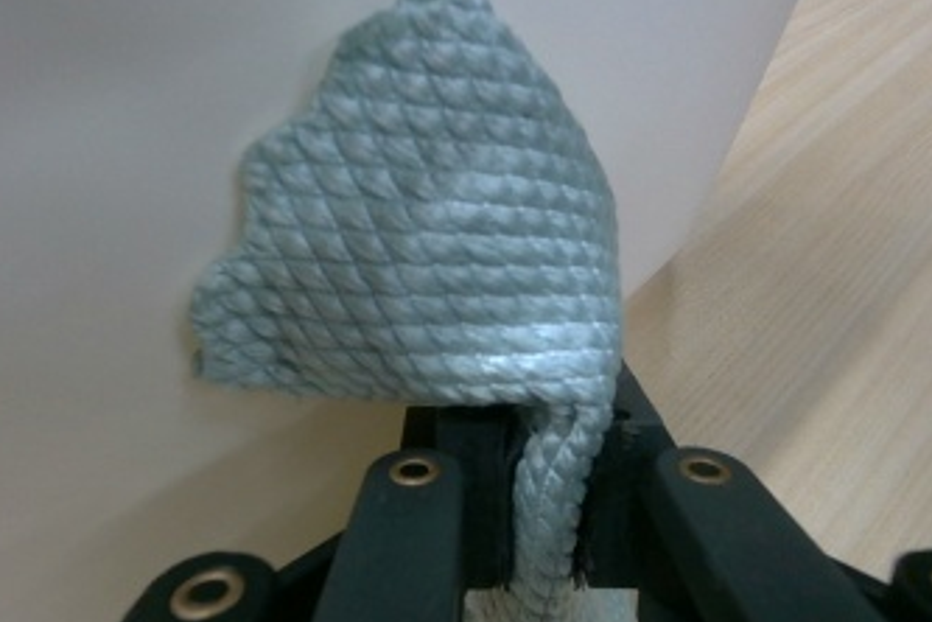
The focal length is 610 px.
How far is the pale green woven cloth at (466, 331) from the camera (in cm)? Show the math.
True size ≈ 5.4 cm
Opposite edges: (203, 344), (617, 325)
Apparent size = √((617 − 203)² + (344 − 325)²) = 414 px
Depth = focal length × true size ÷ apparent size = 610 × 5.4 ÷ 414 = 8.0 cm
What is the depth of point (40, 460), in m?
0.070
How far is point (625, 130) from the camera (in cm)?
9.8
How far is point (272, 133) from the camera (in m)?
0.065
